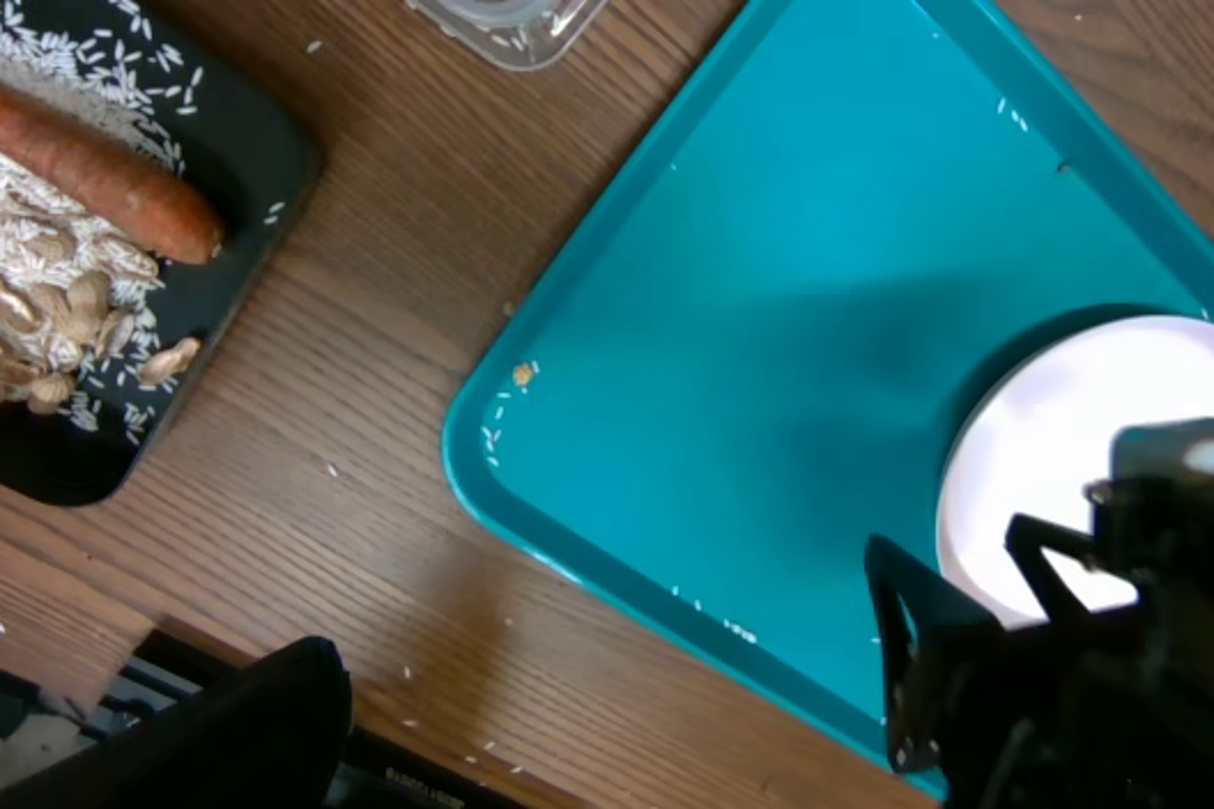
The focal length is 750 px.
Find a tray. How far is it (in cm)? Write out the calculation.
Position in the image: (879, 217)
Edges: (660, 628), (1148, 174)
Apparent size = sqrt((1148 - 660)^2 + (628 - 174)^2) = 667 px
Actual size ≈ 30.4 cm
Depth = focal length * actual size / apparent size = 750 * 30.4 / 667 = 34.2 cm
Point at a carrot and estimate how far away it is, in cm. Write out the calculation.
Position in the image: (129, 191)
Edges: (70, 196), (108, 138)
Apparent size = sqrt((108 - 70)^2 + (196 - 138)^2) = 69 px
Actual size ≈ 2.4 cm
Depth = focal length * actual size / apparent size = 750 * 2.4 / 69 = 26.1 cm
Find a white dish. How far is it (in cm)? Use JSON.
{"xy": [1150, 368], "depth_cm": 36.3}
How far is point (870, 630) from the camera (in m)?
0.40
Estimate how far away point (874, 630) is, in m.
0.40
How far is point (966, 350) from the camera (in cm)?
35.2
